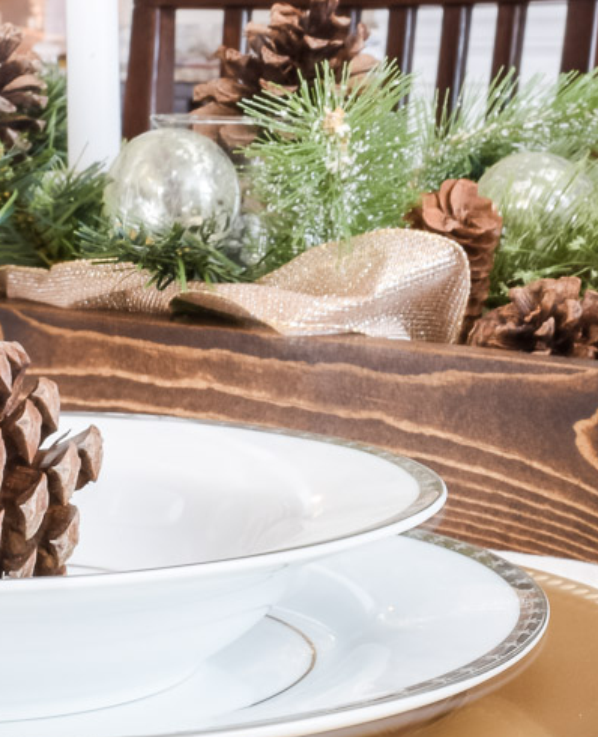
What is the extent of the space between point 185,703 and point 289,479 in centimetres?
8

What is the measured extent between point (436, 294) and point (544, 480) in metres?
0.11

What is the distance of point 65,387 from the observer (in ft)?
2.31

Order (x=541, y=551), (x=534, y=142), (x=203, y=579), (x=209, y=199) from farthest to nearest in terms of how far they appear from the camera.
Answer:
(x=534, y=142) → (x=209, y=199) → (x=541, y=551) → (x=203, y=579)

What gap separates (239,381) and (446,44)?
806mm

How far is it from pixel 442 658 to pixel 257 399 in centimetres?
30

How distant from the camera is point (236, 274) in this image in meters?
0.70

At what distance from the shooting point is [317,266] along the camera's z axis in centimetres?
67

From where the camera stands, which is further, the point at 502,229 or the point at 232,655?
the point at 502,229

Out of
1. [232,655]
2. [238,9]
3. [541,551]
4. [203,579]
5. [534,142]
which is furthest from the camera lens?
[238,9]

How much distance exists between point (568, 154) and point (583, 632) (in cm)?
49

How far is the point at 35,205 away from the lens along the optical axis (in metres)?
0.74

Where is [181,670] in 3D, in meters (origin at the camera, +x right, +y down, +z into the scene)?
(-0.02, 0.06, 0.35)

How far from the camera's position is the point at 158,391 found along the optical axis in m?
0.67

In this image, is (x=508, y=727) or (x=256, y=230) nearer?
(x=508, y=727)

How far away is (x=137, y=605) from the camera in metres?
0.32

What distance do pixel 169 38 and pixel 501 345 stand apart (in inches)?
36.2

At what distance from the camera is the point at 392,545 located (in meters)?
0.44

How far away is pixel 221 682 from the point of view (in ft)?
1.21

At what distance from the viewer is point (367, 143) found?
2.36ft

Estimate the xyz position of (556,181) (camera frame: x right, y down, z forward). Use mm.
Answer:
(108, -79, 748)

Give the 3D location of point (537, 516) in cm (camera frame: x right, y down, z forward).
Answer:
(8, 5, 57)

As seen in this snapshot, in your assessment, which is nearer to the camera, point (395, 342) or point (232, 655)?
point (232, 655)
